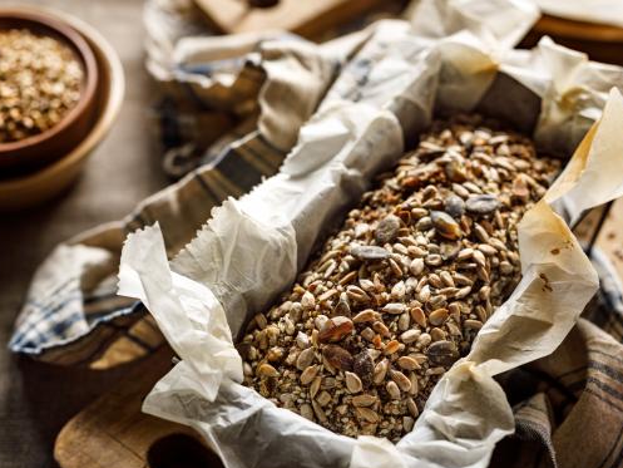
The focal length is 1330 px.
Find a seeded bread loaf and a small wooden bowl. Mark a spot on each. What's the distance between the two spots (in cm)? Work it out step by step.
Seeded bread loaf: pixel (401, 284), depth ≈ 61.9 cm
Small wooden bowl: pixel (28, 146), depth ≈ 74.8 cm
Difference across the image ≈ 21.3 cm
Depth difference = 74.8 - 61.9 = 12.9 cm
Straight-line distance = √(difference across the image² + depth difference²) = √(21.3² + 12.9²) = 24.9 cm
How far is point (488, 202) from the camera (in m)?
0.642
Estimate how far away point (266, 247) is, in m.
0.627
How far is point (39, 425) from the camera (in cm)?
70.7
